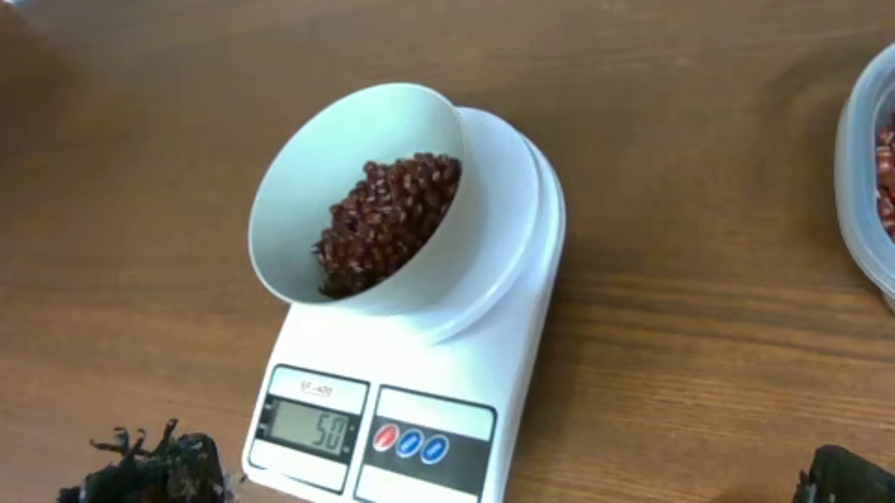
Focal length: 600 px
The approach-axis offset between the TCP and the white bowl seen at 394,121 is 24 centimeters.
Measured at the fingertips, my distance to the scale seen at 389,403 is 22 centimeters.
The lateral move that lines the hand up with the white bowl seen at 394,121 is 7 centimeters to the left.
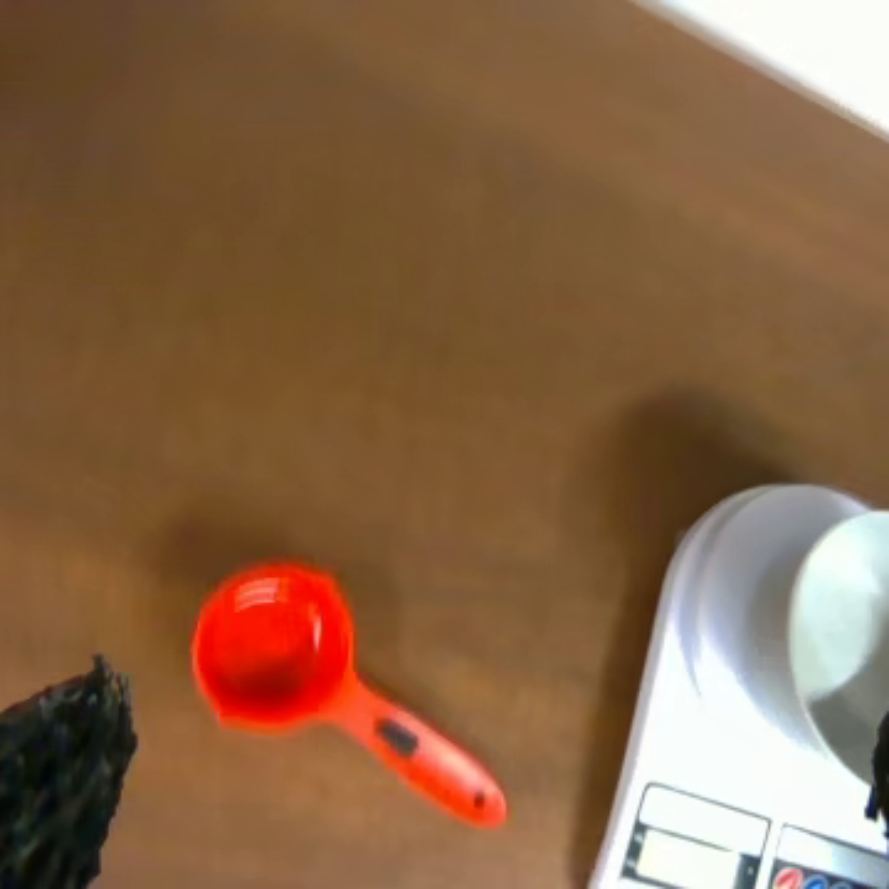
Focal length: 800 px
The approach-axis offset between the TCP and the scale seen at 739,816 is 18 centimeters.
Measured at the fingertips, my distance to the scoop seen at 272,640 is 24 centimeters.
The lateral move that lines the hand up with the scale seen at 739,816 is 10 centimeters to the right.
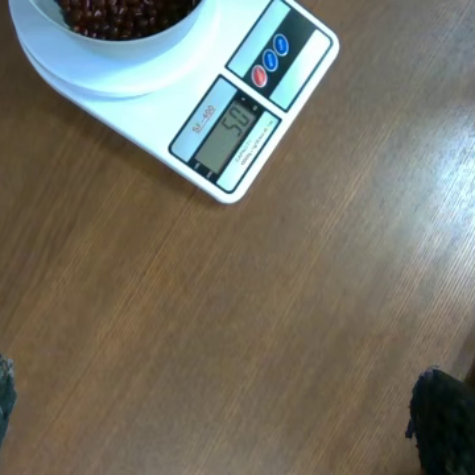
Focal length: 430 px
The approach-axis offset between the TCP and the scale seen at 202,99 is 25 centimeters.
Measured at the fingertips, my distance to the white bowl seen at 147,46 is 22 centimeters.
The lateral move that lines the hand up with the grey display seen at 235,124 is 1 centimeter to the right.
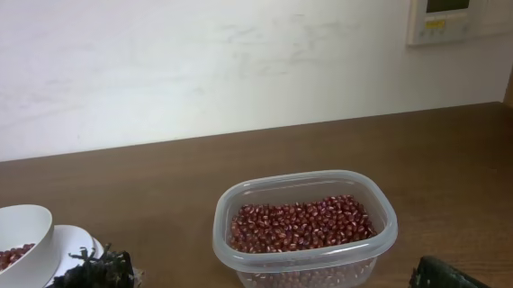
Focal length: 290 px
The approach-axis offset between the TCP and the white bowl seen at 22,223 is 17 centimeters.
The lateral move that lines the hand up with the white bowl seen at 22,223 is 26 centimeters to the left.
